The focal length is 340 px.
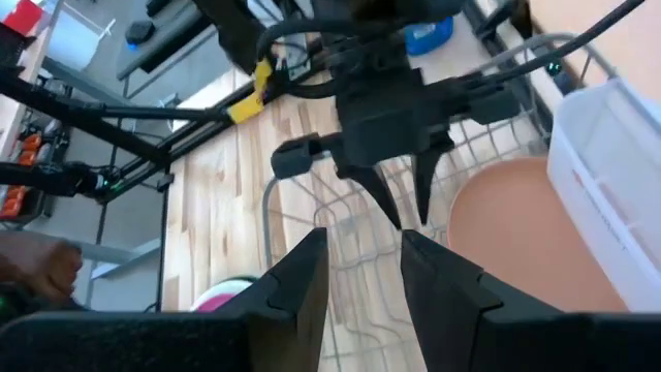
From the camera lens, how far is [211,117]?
0.730m

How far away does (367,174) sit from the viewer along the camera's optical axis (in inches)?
10.09

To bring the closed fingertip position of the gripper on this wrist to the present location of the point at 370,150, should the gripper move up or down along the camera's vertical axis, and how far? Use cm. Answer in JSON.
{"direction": "up", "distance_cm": 4.0}

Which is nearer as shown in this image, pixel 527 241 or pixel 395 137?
pixel 395 137

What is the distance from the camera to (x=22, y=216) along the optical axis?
3.046m

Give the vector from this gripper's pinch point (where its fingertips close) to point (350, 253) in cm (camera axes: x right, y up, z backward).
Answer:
(1.5, -8.0, -38.6)

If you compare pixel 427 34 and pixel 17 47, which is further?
pixel 17 47

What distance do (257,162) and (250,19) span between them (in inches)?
10.23

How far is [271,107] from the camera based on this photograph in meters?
0.713

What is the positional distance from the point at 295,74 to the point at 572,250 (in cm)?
55.3

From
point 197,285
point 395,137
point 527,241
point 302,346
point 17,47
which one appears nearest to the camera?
point 302,346

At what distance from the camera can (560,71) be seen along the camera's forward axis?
17.21 inches

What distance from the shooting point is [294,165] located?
255 mm

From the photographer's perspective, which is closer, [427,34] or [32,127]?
[427,34]

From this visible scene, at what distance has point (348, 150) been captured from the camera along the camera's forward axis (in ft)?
0.648

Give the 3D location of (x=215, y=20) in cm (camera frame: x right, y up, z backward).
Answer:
(-18.8, 26.5, -52.6)

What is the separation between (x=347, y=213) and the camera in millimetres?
524

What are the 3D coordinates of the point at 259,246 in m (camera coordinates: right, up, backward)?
(-0.131, -0.105, -0.592)

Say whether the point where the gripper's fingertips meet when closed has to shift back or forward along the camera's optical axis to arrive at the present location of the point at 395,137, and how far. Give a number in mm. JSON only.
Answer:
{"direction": "forward", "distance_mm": 82}

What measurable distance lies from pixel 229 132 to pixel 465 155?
51.8 cm

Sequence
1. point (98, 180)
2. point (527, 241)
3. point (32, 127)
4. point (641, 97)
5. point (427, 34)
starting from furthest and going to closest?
point (32, 127)
point (98, 180)
point (427, 34)
point (527, 241)
point (641, 97)

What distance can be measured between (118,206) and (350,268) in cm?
267.1

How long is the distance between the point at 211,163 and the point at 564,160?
2.182ft

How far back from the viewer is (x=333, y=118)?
61.1cm

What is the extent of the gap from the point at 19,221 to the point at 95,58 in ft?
6.286

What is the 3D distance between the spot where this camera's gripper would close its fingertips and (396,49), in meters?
0.160

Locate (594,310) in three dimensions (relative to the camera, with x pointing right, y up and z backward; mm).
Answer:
(261, -123, -331)
